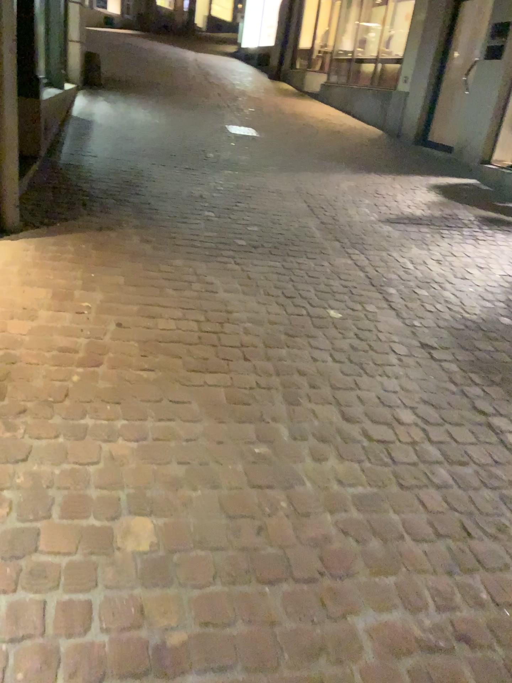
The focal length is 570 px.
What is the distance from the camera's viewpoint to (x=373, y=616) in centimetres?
144

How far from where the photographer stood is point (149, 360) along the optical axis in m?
2.32

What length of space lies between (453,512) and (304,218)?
3061 millimetres

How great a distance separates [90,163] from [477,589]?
14.9 feet

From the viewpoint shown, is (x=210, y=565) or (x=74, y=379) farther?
(x=74, y=379)

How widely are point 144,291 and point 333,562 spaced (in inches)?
69.2

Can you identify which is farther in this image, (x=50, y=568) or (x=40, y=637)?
(x=50, y=568)

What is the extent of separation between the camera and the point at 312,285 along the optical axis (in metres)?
3.32

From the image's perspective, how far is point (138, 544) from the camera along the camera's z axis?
1512mm

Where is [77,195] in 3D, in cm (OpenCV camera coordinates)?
(-129, -101, 410)

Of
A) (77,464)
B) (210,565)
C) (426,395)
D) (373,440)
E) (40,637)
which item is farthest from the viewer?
(426,395)

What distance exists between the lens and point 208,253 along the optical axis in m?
3.50

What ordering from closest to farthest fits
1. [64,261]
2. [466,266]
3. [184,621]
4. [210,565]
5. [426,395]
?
1. [184,621]
2. [210,565]
3. [426,395]
4. [64,261]
5. [466,266]

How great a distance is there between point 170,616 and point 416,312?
2.31 m

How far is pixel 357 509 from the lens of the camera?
1.77m

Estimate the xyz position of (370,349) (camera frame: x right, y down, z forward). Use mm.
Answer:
(556, 74, 2721)

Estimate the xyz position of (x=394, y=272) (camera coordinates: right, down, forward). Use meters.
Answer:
(0.93, -0.41, 3.75)

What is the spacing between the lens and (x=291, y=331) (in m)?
2.77

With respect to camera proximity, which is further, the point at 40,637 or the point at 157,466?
the point at 157,466

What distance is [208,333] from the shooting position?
8.55 feet

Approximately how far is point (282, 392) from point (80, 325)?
94 centimetres

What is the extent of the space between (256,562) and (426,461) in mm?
813

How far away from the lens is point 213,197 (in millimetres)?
4594
